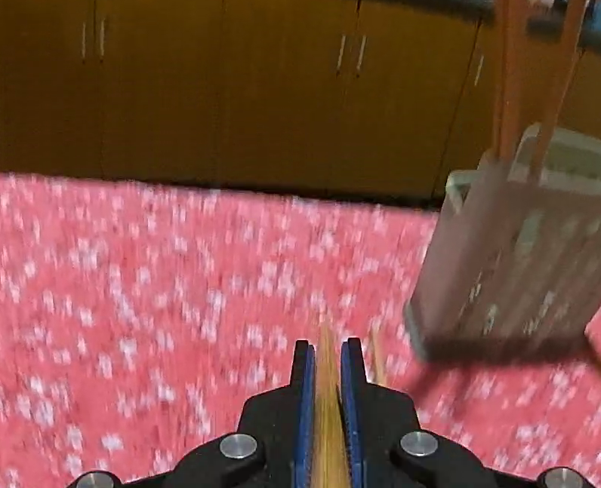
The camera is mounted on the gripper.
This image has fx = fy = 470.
> Estimate the true distance between the surface at column 285, row 458 and the surface at column 36, row 173. No need to be exact.
166 centimetres.
> Find the depth of the surface at column 285, row 458. No need to be exact.
8 centimetres.
> Please compare the surface at column 180, row 8 and the surface at column 550, row 239 and say which is nearer to the camera.
The surface at column 550, row 239.
> Which is the far one, the surface at column 380, row 285 or the surface at column 36, row 173?
The surface at column 36, row 173.
